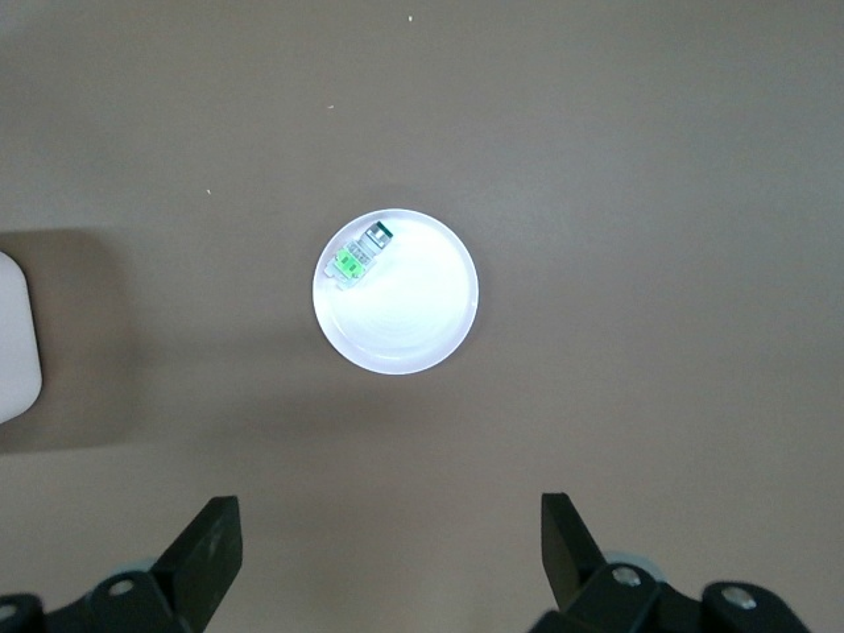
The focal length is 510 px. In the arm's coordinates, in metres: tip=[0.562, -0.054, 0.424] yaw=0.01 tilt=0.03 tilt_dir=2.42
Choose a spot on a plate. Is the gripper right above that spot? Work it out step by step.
Plate: pixel (400, 322)
Where the gripper would land: (420, 335)
Offset right in the image ≈ -0.023 m
Offset up in the image ≈ 0.015 m
Image right, in the arm's axes = (cos(yaw), sin(yaw)) = (cos(0.01), sin(0.01)) = (1.000, 0.010)
Image up, in the arm's axes = (-sin(yaw), cos(yaw)) = (-0.010, 1.000)
Move = offset right * image right + offset up * image up = -0.023 * (1.000, 0.010) + 0.015 * (-0.010, 1.000) = (-0.023, 0.015) m
New position = tip + move = (0.562, -0.054) + (-0.023, 0.015) = (0.539, -0.039) m
Distance to move = sqrt((-0.023)^2 + 0.015^2) = 0.027 m
Lined up (within 0.02 m)? 0.027 >= 0.02, so no
